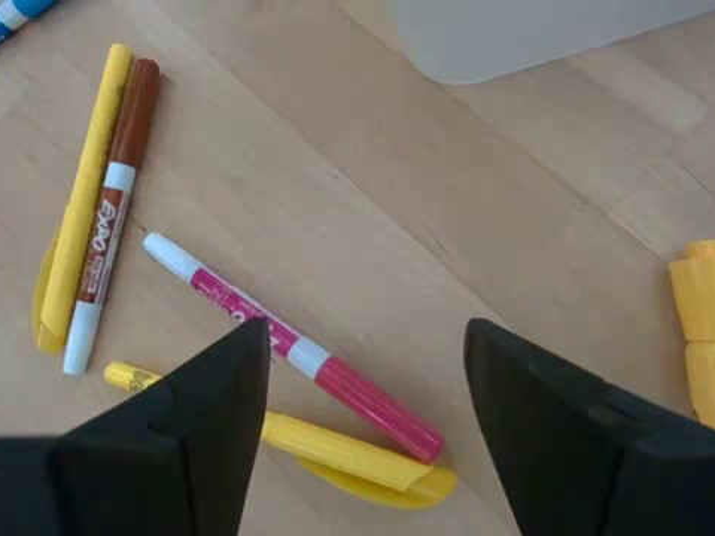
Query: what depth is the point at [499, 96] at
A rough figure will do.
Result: roughly 17 centimeters
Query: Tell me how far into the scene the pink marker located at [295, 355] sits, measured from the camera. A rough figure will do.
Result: roughly 17 centimeters
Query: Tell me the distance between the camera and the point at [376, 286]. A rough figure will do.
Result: roughly 17 centimeters
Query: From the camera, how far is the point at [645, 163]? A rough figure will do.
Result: roughly 16 centimeters
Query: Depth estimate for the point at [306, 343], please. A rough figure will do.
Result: roughly 17 centimeters
